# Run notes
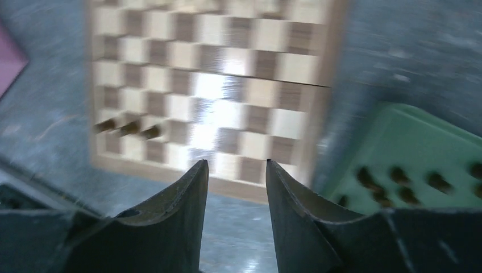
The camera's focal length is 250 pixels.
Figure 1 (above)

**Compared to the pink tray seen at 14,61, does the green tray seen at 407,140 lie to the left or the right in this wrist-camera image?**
right

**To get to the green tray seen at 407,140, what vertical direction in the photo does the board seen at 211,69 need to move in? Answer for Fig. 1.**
down

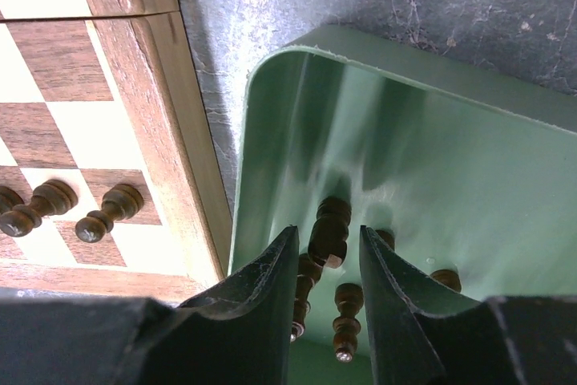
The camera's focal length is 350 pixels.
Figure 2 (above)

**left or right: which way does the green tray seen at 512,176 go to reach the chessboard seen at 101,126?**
left

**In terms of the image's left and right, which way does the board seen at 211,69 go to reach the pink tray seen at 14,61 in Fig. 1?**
left

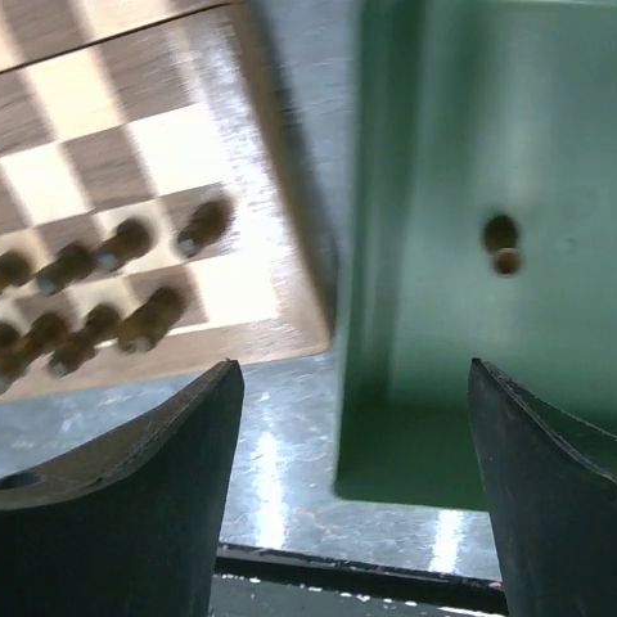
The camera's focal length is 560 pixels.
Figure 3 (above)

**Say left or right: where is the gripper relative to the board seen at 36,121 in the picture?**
right

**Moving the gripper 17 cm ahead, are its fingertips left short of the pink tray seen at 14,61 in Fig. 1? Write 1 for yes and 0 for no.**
1

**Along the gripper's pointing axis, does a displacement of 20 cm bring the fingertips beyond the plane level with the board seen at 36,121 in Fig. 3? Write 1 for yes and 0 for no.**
1

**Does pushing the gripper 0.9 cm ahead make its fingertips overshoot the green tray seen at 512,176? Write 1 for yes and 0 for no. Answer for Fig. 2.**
0

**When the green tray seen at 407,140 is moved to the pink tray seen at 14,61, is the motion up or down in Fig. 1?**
up

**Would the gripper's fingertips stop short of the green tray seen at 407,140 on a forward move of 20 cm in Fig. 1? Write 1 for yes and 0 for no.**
0

